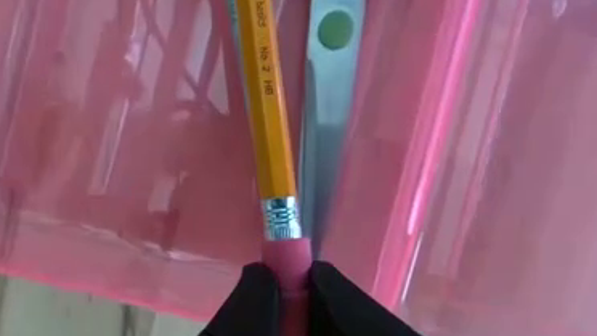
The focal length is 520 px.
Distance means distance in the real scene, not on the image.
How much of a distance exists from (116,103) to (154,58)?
18 mm

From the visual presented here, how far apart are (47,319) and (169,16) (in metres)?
0.102

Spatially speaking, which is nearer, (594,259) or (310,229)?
(310,229)

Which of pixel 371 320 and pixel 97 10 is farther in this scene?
pixel 97 10

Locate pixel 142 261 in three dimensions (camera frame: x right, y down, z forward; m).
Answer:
(-0.050, 0.029, 0.159)

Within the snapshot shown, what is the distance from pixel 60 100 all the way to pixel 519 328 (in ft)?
0.547

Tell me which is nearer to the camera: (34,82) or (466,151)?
(34,82)

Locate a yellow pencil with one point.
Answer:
(255,52)

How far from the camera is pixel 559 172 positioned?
0.595 feet

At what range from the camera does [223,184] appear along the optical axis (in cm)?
16.2

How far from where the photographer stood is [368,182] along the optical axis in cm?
16.9

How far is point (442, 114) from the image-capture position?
174mm

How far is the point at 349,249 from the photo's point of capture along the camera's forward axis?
0.553 ft

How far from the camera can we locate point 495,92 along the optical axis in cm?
17.7

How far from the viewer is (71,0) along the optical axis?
154 mm

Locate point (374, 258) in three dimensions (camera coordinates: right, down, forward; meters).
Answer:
(0.024, 0.029, 0.171)

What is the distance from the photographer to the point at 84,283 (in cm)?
15.6

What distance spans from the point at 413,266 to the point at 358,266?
18 millimetres
